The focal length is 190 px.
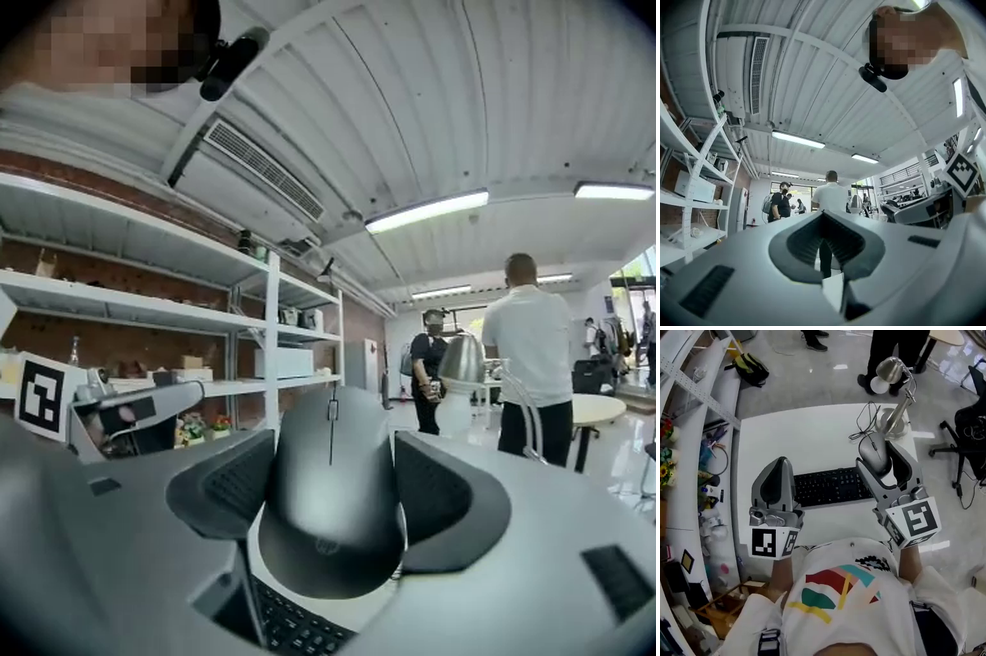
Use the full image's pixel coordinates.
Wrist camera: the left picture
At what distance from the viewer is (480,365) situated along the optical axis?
19.7cm

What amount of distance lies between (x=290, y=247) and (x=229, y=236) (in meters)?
0.741

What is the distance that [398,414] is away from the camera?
3770 mm

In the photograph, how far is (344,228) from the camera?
2.365m

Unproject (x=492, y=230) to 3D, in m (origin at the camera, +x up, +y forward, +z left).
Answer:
(1.432, 2.146, -2.372)

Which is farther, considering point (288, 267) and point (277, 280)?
point (288, 267)

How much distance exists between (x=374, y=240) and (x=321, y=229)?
80.7cm

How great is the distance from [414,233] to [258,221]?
2072 millimetres

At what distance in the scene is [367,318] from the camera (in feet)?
14.876

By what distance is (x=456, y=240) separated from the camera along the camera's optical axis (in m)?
2.504

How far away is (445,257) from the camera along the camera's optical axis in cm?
298.9

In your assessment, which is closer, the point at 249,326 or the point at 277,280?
the point at 249,326

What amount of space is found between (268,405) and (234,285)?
1.111 meters

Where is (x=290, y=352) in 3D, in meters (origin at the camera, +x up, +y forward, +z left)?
(-0.208, 1.602, 0.316)

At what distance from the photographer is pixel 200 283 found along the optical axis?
151.1 centimetres

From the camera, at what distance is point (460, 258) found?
9.728 ft

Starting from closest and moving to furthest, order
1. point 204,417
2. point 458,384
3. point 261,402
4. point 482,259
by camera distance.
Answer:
1. point 458,384
2. point 204,417
3. point 261,402
4. point 482,259
